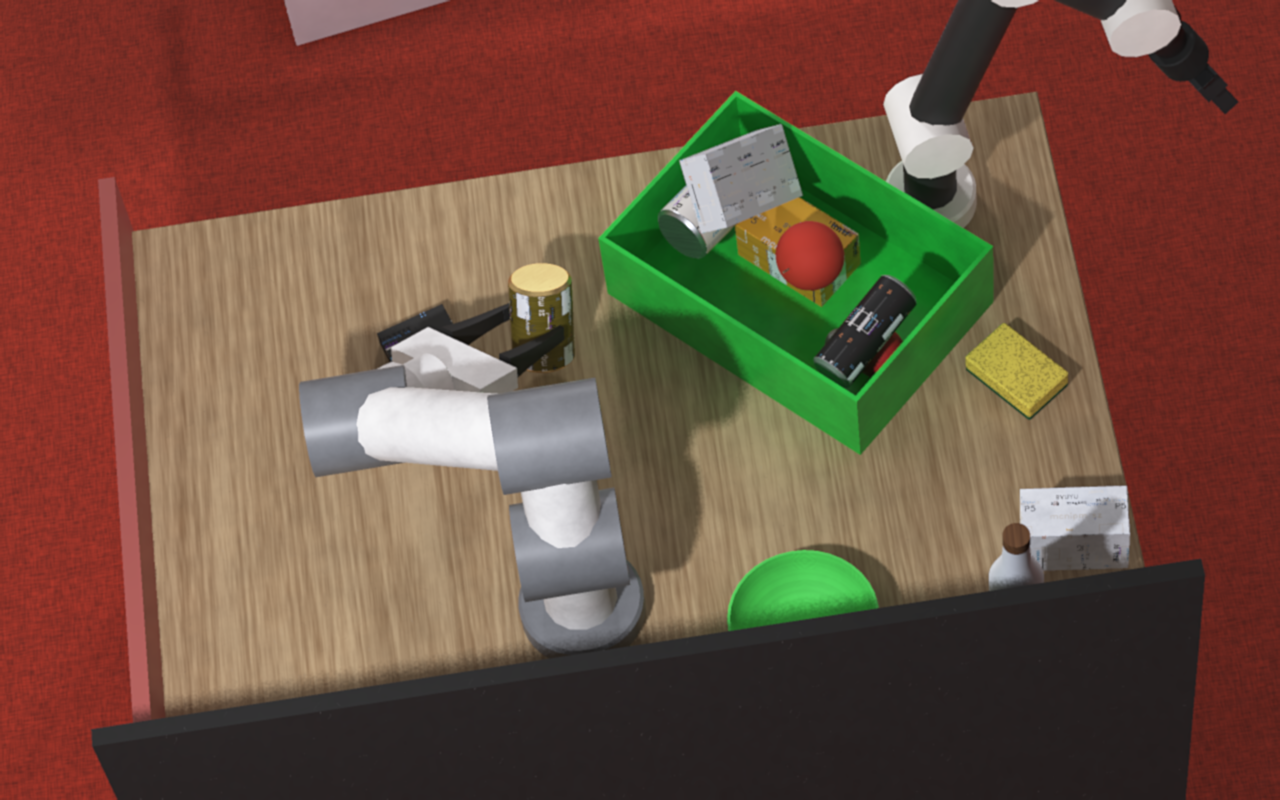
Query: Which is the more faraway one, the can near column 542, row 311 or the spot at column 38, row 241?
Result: spot at column 38, row 241
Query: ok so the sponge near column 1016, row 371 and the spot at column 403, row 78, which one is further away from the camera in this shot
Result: spot at column 403, row 78
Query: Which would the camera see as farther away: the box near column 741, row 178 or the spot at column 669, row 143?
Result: spot at column 669, row 143
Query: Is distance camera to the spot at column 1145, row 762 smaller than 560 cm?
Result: Yes
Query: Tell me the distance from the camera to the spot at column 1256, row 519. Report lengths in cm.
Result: 505
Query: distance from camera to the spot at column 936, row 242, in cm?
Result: 448
